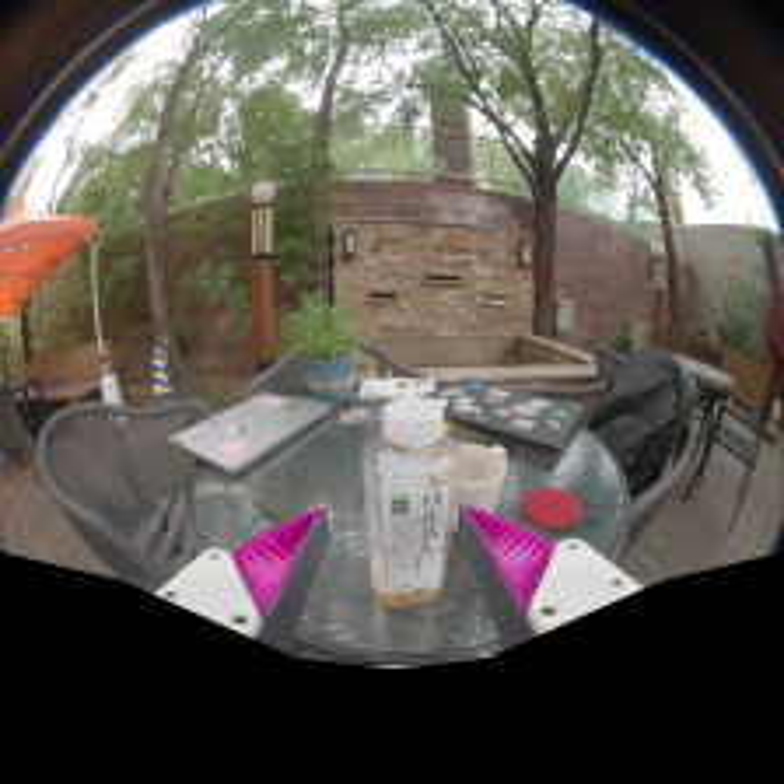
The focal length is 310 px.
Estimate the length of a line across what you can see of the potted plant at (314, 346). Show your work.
Actual span ≈ 19.1 cm
Endpoints: (285, 346), (362, 346)
Span in the image = 362 − 285 = 77 px
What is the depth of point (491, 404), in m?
0.650
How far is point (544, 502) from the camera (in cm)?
36.2
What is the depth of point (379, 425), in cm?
62.6
